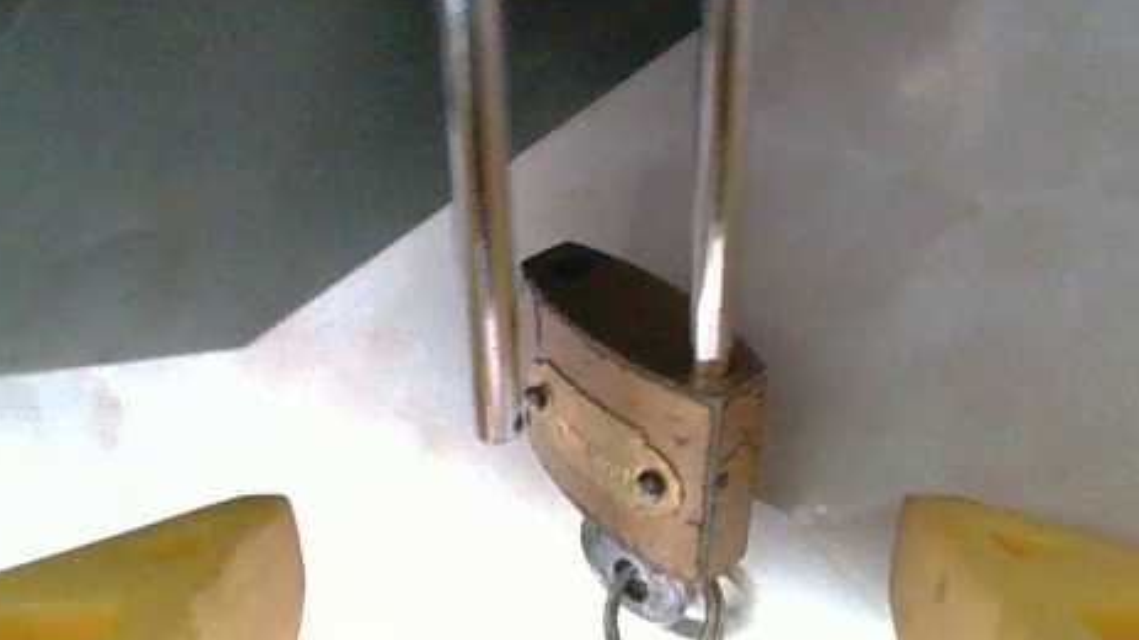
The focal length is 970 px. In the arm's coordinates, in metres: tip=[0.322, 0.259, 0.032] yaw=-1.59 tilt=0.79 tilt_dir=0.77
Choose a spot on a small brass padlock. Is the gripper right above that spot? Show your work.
Small brass padlock: pixel (640, 417)
Going straight down, the gripper lands at: (638, 528)
Gap right in the image ≈ 0.003 m
Gap up in the image ≈ 0.013 m
Image right, in the arm's axes = (cos(yaw), sin(yaw)) = (cos(-1.59), sin(-1.59)) = (-0.019, -1.000)
Image up, in the arm's axes = (-sin(yaw), cos(yaw)) = (1.000, -0.019)
Move = gap right × image right + gap up × image up = 0.003 × (-0.019, -1.000) + 0.013 × (1.000, -0.019) = (0.013, -0.003) m
Goal = tip + move = (0.322, 0.259) + (0.013, -0.003) = (0.335, 0.256) m
Length of the move = √(0.013² + (-0.003)²) = 0.013 m
Lined up (within 0.02 m)? 0.013 < 0.02, so yes
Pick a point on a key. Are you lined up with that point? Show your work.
Key: pixel (653, 601)
Going straight down, the gripper lands at: (638, 528)
Gap right in the image ≈ -0.008 m
Gap up in the image ≈ -0.013 m
Image right, in the arm's axes = (cos(yaw), sin(yaw)) = (cos(-1.59), sin(-1.59)) = (-0.019, -1.000)
Image up, in the arm's axes = (-sin(yaw), cos(yaw)) = (1.000, -0.019)
Move = gap right × image right + gap up × image up = -0.008 × (-0.019, -1.000) + (-0.013) × (1.000, -0.019) = (-0.013, 0.008) m
Goal = tip + move = (0.322, 0.259) + (-0.013, 0.008) = (0.309, 0.267) m
Length of the move = √((-0.013)² + 0.008²) = 0.015 m
Lined up (within 0.02 m)? 0.015 < 0.02, so yes
